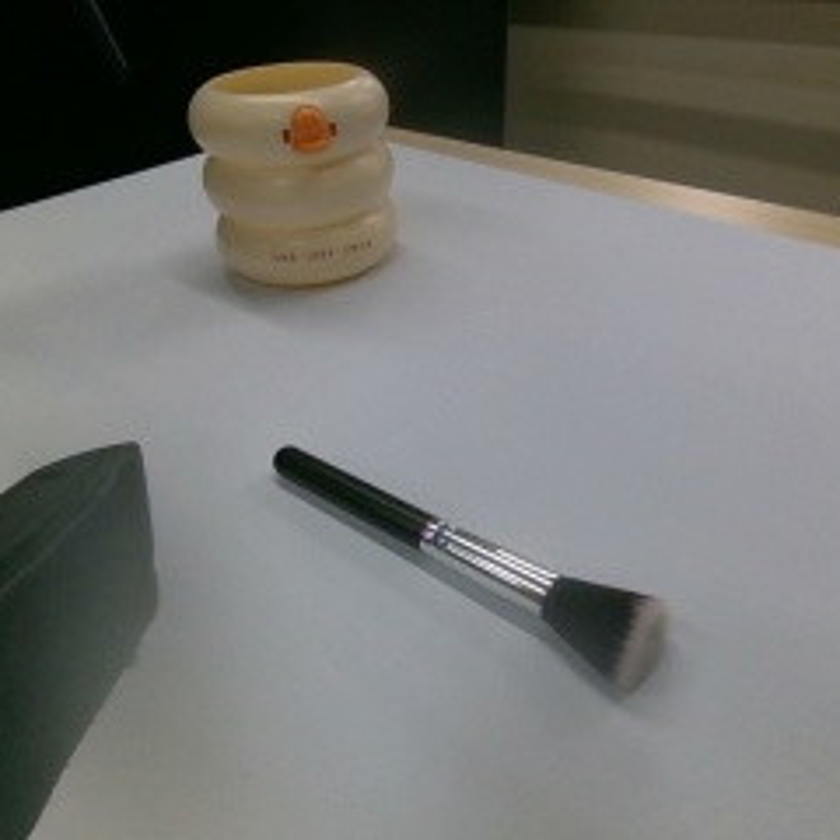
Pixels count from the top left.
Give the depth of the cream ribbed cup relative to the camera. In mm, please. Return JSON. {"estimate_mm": 370}
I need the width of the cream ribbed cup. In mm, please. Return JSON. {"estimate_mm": 100}
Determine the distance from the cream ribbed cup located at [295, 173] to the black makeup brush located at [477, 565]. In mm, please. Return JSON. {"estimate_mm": 234}
